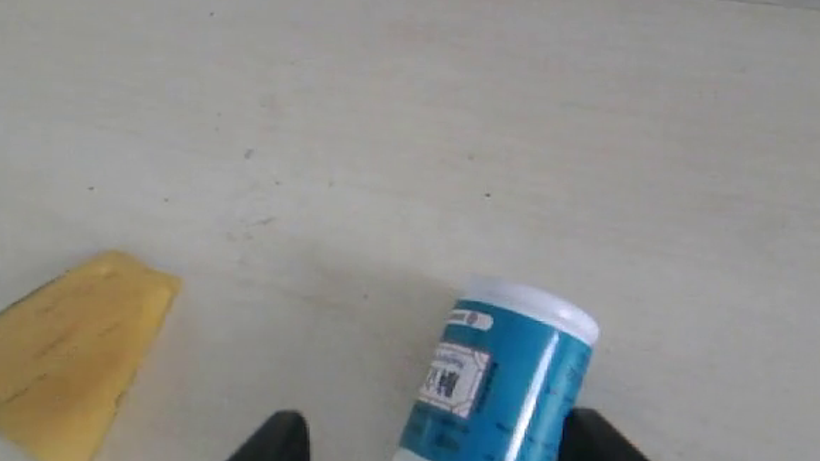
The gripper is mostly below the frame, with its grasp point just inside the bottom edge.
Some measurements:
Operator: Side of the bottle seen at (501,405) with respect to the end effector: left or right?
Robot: Right
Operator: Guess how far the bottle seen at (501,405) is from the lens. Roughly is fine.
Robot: 152 mm
